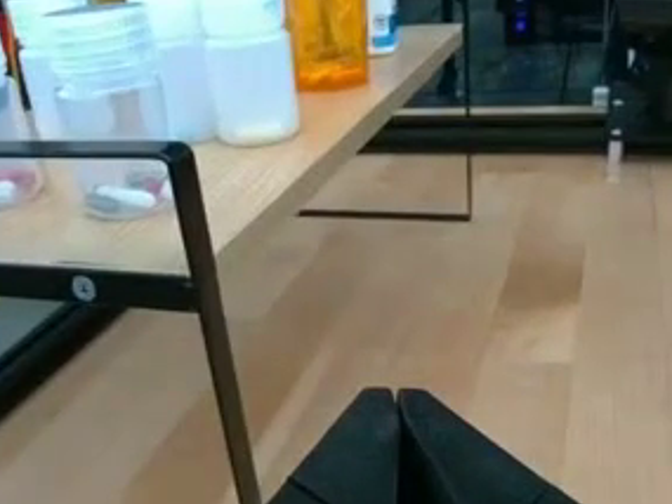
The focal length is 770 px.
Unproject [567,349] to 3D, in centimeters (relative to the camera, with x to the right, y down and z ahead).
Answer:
(12.5, 5.4, 41.4)

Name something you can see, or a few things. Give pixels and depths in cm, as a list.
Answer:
- orange bottle (324, 8): 37.2 cm

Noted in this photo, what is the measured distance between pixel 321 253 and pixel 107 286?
358 millimetres

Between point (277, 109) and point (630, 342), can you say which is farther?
point (630, 342)

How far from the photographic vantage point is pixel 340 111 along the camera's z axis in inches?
13.61

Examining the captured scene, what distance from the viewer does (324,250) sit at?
0.566 m

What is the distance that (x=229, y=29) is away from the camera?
0.293m

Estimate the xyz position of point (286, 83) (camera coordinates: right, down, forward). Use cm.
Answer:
(-2.0, -6.6, 30.5)

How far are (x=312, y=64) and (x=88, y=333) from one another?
0.225 m

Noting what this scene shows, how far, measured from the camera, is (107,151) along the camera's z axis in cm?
19.3

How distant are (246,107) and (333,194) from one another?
1.224 feet

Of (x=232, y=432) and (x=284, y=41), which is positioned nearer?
(x=232, y=432)

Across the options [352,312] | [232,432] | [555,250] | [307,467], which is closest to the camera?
[307,467]

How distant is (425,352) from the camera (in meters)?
0.425

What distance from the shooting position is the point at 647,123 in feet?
2.240

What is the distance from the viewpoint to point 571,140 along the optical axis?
2.348 ft

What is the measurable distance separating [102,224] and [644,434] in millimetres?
256

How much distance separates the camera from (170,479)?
1.130 feet
